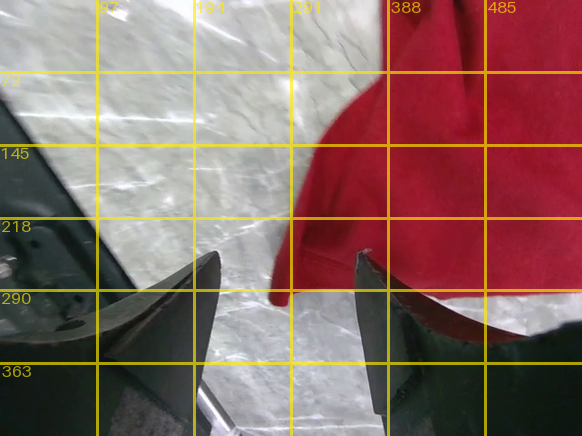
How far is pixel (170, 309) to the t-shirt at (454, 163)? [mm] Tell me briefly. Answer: Looks like 137 mm.
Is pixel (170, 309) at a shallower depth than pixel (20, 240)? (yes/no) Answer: yes
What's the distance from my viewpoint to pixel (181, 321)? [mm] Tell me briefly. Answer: Roughly 101 mm from the viewpoint.
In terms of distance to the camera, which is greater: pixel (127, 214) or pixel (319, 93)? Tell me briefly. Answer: Looks like pixel (127, 214).
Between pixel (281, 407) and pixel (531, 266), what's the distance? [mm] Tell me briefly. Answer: Just about 194 mm.
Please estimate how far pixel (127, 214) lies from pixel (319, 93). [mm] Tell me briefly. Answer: Just about 122 mm.
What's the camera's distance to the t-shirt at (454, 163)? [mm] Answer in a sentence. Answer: I'd estimate 165 mm.
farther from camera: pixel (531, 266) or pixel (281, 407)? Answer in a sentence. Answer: My answer is pixel (281, 407).
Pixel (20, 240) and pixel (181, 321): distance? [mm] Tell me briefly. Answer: Approximately 163 mm.
